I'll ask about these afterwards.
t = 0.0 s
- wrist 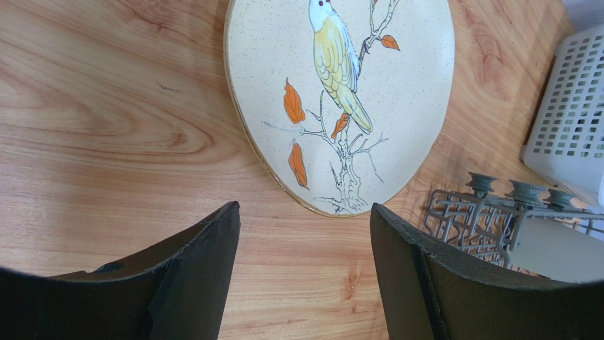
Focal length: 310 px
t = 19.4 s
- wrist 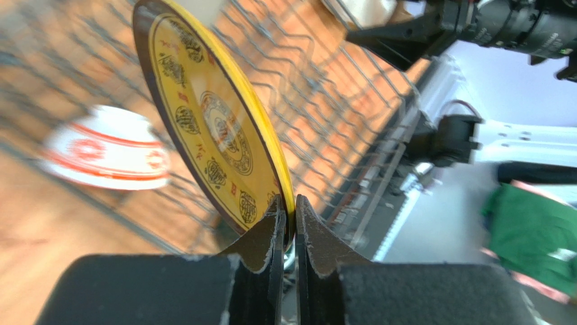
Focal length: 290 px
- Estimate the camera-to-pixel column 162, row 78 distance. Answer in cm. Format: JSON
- {"value_cm": 18.8}
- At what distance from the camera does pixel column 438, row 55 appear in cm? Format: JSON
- {"value_cm": 28.1}
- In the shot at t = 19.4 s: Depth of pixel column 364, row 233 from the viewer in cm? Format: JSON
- {"value_cm": 55.0}
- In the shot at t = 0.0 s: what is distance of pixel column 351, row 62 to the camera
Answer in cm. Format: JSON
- {"value_cm": 21.8}
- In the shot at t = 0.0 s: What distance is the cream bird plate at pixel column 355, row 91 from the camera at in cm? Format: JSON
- {"value_cm": 22.5}
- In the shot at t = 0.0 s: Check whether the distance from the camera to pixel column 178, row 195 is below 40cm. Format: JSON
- {"value": true}
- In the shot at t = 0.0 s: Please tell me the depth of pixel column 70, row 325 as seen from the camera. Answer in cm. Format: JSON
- {"value_cm": 4.7}
